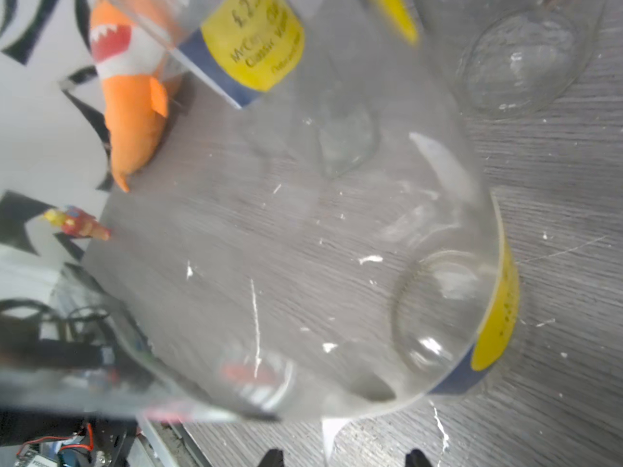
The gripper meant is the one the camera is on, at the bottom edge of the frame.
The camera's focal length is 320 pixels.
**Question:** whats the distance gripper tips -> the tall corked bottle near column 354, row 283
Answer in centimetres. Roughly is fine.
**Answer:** Something like 11 cm.

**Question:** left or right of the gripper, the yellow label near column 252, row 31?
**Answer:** That's left.

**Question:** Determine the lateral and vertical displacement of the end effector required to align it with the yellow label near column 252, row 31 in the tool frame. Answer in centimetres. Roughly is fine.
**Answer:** Go 4 cm left and 11 cm up.

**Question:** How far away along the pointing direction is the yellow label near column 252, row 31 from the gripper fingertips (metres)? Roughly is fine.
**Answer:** Around 0.10 m forward.

